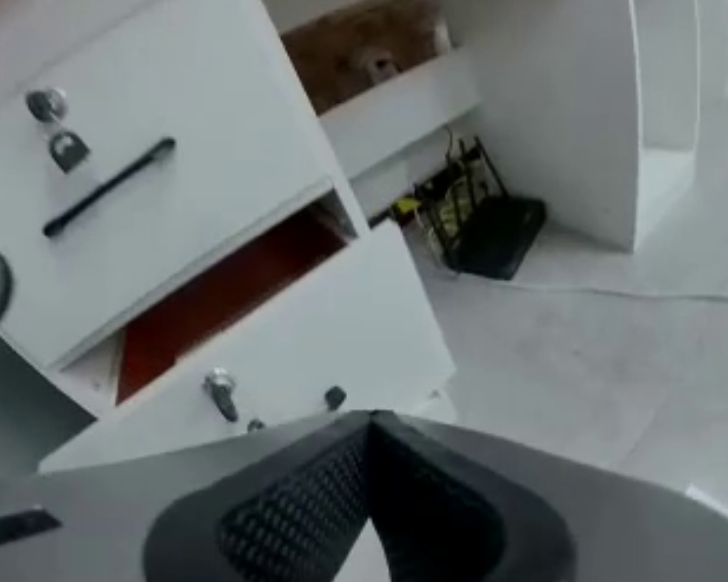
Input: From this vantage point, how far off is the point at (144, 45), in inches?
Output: 7 in.
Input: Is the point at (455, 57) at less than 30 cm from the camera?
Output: No.
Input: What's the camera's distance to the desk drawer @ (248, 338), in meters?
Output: 0.21 m.
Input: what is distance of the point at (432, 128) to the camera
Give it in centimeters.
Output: 73 cm.
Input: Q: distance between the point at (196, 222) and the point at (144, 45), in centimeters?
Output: 13 cm.
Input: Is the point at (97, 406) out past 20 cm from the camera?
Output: Yes.
